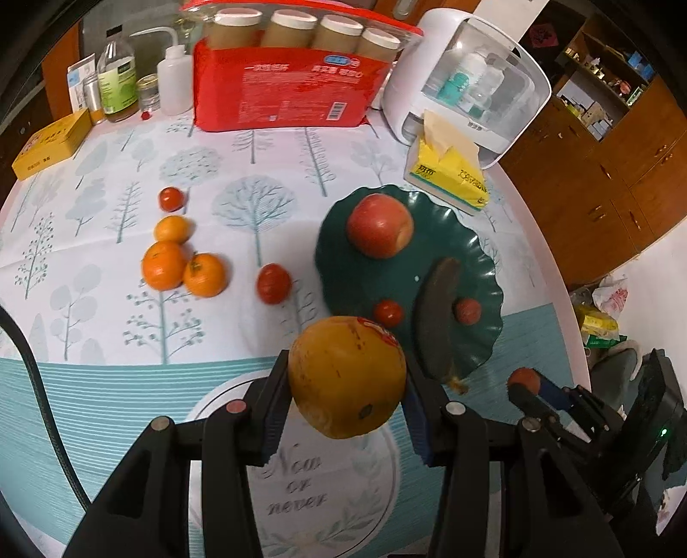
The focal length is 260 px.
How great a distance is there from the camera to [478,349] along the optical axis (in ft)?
0.86

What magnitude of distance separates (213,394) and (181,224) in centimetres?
16.1

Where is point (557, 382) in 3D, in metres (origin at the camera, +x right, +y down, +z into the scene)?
(0.366, 0.155, 0.316)

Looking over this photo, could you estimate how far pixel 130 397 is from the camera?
0.16 metres

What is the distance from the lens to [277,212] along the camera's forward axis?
0.28 metres

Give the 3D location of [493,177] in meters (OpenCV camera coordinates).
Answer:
(0.354, -0.266, 0.501)

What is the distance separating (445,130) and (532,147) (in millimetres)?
1739

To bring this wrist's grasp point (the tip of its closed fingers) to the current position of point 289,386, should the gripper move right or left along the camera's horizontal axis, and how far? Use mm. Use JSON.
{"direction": "left", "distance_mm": 21}

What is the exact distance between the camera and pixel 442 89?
0.38 meters

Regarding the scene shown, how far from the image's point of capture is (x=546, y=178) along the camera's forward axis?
4.214ft

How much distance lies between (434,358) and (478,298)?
0.420ft

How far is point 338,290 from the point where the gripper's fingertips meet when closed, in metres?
0.12

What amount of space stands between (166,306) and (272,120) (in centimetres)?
30.2

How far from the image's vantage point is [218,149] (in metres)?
0.30

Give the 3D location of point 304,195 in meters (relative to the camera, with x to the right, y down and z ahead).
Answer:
(-0.045, -0.117, 0.304)

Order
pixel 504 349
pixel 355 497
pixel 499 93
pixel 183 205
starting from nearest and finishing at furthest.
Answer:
pixel 355 497 → pixel 183 205 → pixel 504 349 → pixel 499 93

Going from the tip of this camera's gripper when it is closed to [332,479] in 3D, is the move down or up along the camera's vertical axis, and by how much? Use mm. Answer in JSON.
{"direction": "down", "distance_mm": 130}

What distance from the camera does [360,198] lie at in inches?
11.61

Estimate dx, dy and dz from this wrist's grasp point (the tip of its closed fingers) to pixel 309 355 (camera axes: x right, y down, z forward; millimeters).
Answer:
(-11, -12, -38)

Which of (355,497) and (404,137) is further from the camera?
(404,137)

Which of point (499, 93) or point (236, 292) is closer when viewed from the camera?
point (236, 292)

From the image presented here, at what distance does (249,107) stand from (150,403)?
0.37 metres

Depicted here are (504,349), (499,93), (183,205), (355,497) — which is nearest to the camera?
(355,497)

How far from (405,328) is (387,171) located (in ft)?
0.81

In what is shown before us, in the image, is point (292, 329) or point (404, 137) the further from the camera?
point (404, 137)

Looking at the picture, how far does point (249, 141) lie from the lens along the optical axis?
0.32 m

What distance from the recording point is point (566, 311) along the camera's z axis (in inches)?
15.73
